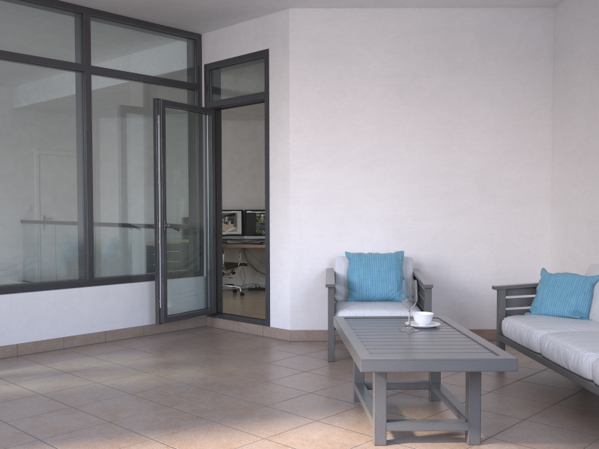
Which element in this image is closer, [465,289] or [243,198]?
[465,289]

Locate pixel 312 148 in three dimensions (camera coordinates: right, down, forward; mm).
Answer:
(114, -662, 5876)

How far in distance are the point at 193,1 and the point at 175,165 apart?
1443mm

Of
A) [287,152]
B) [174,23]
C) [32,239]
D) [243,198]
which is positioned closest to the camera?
[32,239]

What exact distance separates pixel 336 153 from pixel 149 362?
2380 mm

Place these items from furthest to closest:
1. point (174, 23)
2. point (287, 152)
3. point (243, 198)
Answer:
1. point (243, 198)
2. point (174, 23)
3. point (287, 152)

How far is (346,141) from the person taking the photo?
589cm

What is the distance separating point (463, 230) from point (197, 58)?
305 centimetres

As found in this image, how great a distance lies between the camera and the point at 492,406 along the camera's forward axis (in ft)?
12.9

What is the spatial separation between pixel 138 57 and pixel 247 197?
473 cm

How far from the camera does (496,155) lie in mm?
5947

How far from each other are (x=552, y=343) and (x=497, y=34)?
305 cm

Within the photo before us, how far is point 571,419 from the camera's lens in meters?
3.71

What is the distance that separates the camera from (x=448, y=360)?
3039 mm

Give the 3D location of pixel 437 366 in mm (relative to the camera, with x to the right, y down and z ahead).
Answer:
(621, 643, 3035)

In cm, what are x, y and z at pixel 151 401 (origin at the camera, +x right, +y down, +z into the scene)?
(-89, 107, 398)

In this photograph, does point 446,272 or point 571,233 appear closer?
point 571,233

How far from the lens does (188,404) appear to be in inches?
155

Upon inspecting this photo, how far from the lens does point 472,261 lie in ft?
19.5

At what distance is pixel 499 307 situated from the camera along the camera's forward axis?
16.1 feet

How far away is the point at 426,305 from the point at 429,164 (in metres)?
1.44

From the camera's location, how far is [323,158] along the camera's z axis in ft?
19.3

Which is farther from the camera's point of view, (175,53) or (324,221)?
(175,53)
